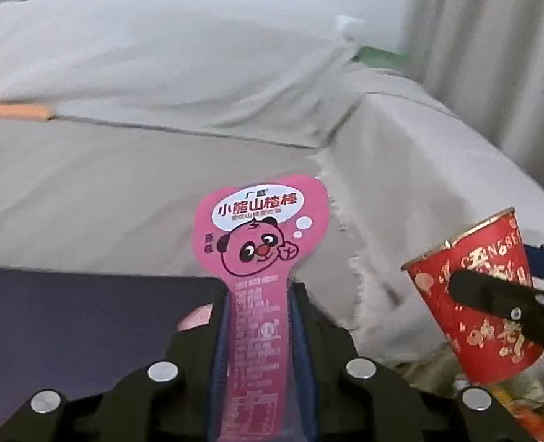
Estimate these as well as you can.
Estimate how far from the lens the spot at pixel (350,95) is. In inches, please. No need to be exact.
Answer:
32 inches
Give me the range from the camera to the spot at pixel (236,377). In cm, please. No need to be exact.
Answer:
10 centimetres
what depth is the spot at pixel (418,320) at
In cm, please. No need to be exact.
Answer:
45 centimetres
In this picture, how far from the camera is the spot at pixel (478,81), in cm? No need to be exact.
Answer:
74 centimetres
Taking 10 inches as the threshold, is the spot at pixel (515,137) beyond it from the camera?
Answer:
Yes
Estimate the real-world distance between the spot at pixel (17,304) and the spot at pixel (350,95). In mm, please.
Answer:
758 millimetres
